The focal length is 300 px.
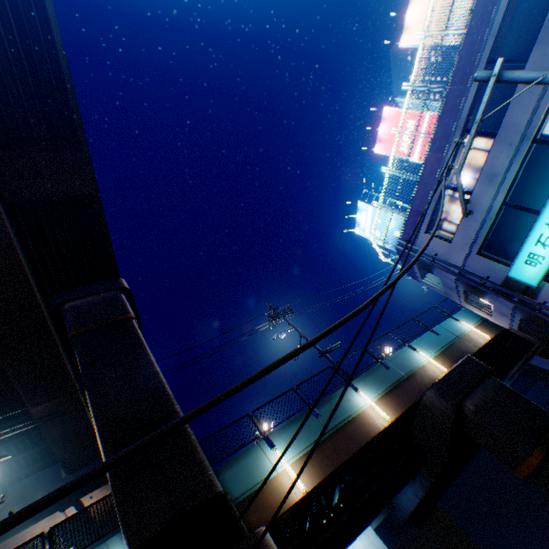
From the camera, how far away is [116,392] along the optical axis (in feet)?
42.7

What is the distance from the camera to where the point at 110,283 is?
19.8 m

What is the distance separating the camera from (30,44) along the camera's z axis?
1353cm

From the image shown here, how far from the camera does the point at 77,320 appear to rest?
16.7 metres

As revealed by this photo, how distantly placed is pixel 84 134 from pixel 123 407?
13.4 metres

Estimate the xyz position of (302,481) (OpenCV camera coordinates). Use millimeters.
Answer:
(1039, 7752, 11056)

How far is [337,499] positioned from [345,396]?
180 inches

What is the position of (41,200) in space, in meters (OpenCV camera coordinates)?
(-12.12, -3.81, 16.11)

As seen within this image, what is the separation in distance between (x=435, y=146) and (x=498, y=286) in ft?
26.1

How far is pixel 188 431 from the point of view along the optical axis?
11784 millimetres

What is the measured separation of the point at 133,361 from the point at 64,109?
12660 mm

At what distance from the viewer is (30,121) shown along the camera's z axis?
571 inches

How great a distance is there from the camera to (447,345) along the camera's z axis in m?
18.0

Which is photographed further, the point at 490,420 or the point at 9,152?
the point at 9,152

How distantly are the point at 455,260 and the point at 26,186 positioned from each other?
22.5m

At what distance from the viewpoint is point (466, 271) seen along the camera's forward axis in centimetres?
1616

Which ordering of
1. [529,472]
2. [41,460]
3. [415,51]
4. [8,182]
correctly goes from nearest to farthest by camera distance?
[529,472]
[8,182]
[41,460]
[415,51]

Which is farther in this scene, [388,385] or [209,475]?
[388,385]

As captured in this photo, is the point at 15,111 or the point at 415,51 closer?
the point at 15,111

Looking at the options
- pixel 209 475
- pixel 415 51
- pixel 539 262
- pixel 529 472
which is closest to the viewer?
pixel 209 475

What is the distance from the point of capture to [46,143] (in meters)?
15.3

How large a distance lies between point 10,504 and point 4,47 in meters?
28.1

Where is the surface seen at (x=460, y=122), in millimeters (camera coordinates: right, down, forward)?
(9101, -7404, 15101)
